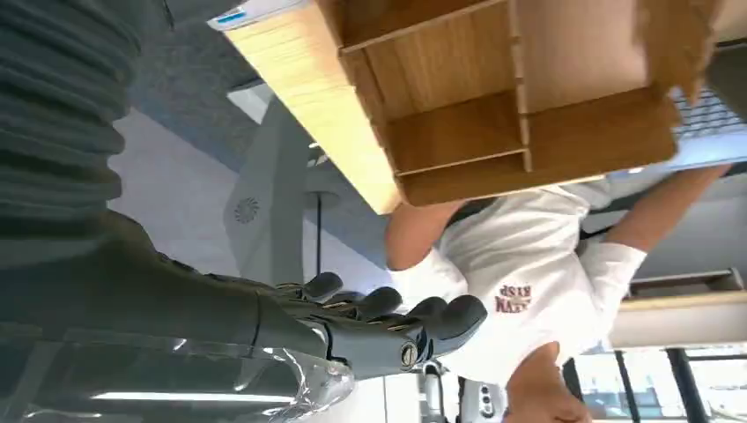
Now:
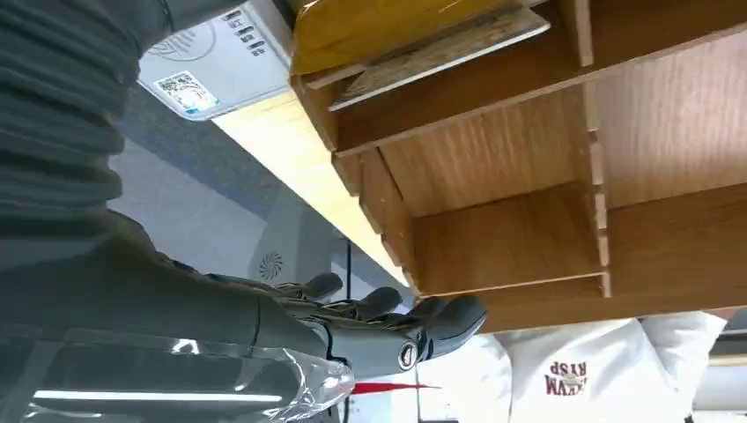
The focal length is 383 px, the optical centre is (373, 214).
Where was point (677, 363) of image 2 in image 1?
[605, 288]
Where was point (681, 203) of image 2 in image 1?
[584, 106]
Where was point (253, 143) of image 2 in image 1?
[258, 58]
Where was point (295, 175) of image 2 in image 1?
[290, 92]
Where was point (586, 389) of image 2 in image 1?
[529, 308]
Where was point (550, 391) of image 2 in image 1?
[499, 309]
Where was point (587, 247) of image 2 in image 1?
[515, 132]
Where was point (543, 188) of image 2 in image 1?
[489, 93]
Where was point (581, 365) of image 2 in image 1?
[526, 288]
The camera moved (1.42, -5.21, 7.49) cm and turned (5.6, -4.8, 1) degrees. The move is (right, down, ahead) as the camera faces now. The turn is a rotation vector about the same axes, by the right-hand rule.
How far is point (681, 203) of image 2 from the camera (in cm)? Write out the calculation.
In image 1: (584, 106)
Lens distortion: small
With the camera's turn undone = (584, 106) rotated by (-5.6, 4.8, -1) degrees = (621, 137)
Parallax in y = 137 - 203 = -66 px
Pixels from centre = 137 - 214 = -77 px
Depth = (focal length * move down - pixels from centre * move ahead) / parallax = (383 * (-5.21) - (-77) * 7.49) / (-66) = (-1995.43 - (-576.73)) / (-66) = -1418.7 / (-66) = 21.5 cm
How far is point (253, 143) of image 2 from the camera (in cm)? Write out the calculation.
In image 1: (258, 58)
Lens distortion: small
With the camera's turn undone = (258, 58) rotated by (-5.6, 4.8, -1) degrees = (293, 104)
Parallax in x = 293 - 253 = 40 px
Pixels from centre = 293 - 373 = -80 px
Depth = (focal length * move right - pixels from centre * move ahead) / parallax = (383 * 1.42 - (-80) * 7.49) / 40 = (543.86 - (-599.2)) / 40 = 1143.06 / 40 = 28.6 cm
